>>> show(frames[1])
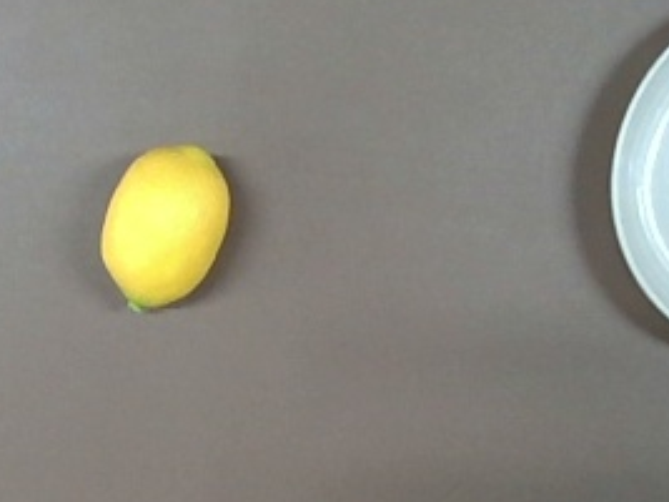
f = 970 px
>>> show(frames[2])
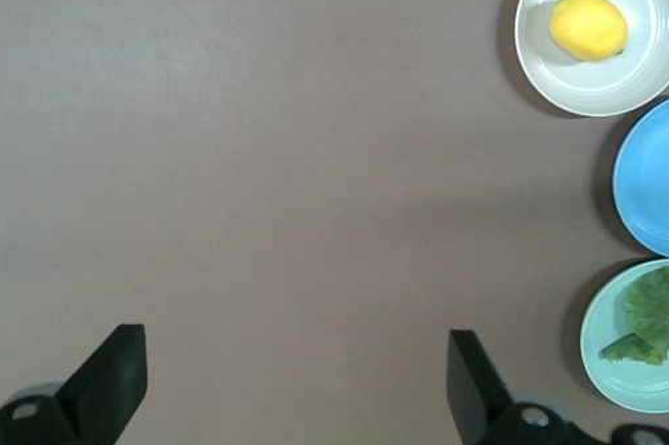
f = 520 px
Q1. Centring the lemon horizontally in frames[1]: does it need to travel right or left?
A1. right

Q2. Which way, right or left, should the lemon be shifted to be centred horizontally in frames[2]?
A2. left

